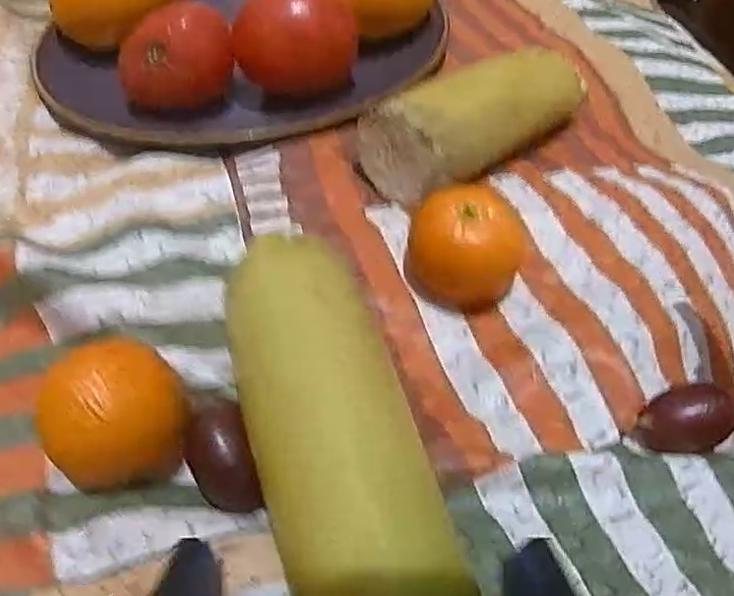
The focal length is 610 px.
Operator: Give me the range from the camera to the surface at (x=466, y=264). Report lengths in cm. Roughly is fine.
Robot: 17
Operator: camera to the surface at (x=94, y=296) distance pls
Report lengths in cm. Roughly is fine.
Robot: 16
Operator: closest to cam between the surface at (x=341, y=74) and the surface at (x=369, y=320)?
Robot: surface at (x=369, y=320)
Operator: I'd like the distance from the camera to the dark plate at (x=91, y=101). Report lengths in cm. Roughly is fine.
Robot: 22
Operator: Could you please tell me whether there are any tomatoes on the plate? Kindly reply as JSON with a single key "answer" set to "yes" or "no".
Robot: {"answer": "yes"}
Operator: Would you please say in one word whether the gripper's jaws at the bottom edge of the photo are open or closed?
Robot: Open
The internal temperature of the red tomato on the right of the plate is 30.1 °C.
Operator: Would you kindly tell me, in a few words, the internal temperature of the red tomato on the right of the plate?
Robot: 30.1 °C
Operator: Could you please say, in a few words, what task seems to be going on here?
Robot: Picking up fruit and vegetables
